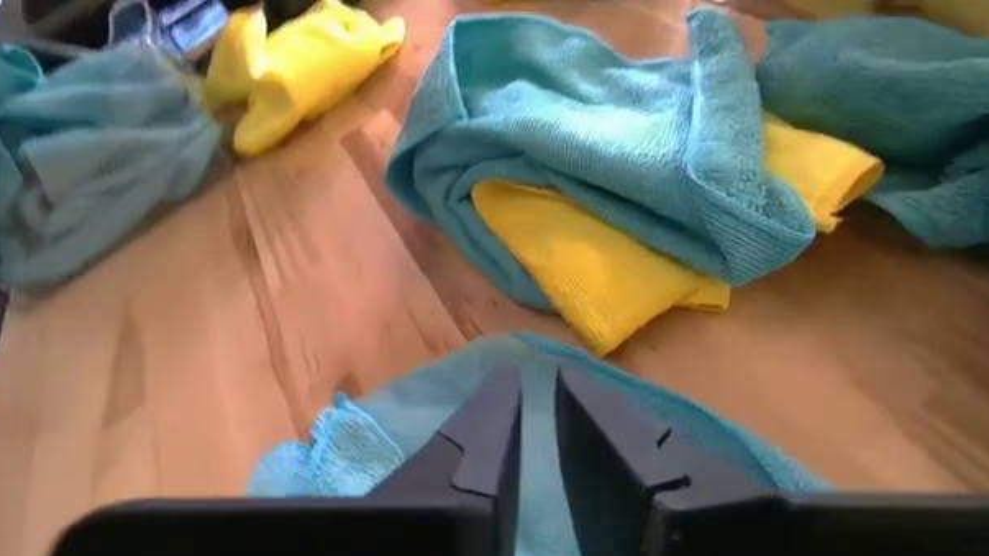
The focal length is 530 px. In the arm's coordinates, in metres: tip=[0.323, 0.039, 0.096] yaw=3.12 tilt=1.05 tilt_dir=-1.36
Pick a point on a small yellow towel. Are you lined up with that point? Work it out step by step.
Small yellow towel: at (294, 74)
Spot straight below the gripper: (636, 519)
Gap right in the picture ≈ -0.199 m
Gap up in the picture ≈ 0.332 m
Picture right, in the arm's axes = (cos(yaw), sin(yaw)) = (cos(3.12), sin(3.12)) = (-1.000, 0.022)
Picture up, in the arm's axes = (-sin(yaw), cos(yaw)) = (-0.022, -1.000)
Move = gap right * picture right + gap up * picture up = -0.199 * (-1.000, 0.022) + 0.332 * (-0.022, -1.000) = (0.192, -0.336) m
Target = tip + move = (0.323, 0.039) + (0.192, -0.336) = (0.515, -0.297) m
Distance to move = sqrt(0.192^2 + (-0.336)^2) = 0.387 m
Lined up (within 0.02 m)? 0.387 >= 0.02, so no
